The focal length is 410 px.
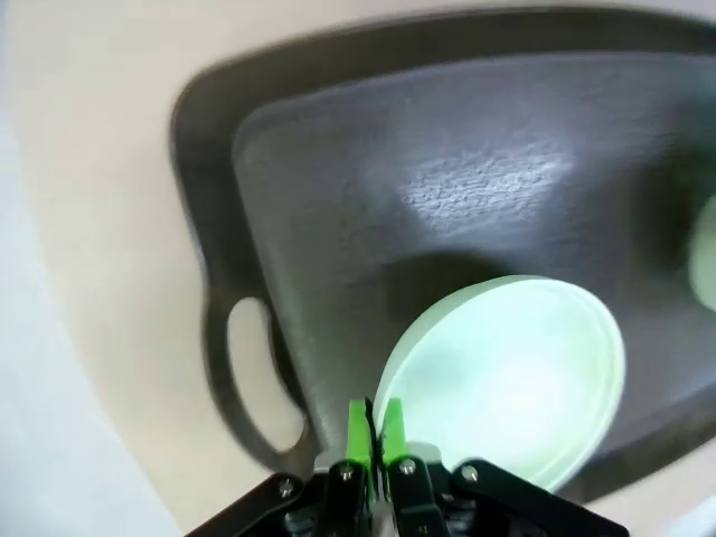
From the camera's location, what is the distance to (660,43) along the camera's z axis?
0.475ft

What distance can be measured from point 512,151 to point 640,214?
0.09 m

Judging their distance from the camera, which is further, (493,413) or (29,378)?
(29,378)

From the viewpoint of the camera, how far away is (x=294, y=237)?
7.24 inches

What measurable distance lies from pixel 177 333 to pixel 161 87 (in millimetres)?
128

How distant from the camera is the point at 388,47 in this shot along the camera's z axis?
0.15 meters

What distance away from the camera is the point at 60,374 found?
0.21m

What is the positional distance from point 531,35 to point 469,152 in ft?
0.21

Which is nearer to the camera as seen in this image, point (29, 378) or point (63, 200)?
point (63, 200)

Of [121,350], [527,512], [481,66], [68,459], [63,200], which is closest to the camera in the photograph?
[527,512]

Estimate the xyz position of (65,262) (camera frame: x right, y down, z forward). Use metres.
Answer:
(-0.168, -0.007, 0.192)

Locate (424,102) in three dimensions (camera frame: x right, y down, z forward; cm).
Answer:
(2.9, -7.5, 16.4)

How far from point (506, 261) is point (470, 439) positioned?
8.5 cm

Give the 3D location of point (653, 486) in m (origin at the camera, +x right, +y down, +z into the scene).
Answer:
(0.252, 0.179, 0.244)

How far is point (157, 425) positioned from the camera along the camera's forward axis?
220mm

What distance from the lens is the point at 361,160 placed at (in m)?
0.17

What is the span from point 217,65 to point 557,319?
6.97 inches

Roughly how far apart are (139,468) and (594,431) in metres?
0.28

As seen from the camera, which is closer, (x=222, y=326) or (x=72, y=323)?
(x=222, y=326)

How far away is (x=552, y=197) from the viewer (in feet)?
0.58

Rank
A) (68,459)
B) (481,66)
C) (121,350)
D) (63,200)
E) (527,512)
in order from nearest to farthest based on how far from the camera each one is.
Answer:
(527,512)
(481,66)
(63,200)
(121,350)
(68,459)

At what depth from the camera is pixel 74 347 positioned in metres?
0.21

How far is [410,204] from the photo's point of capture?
0.18 m
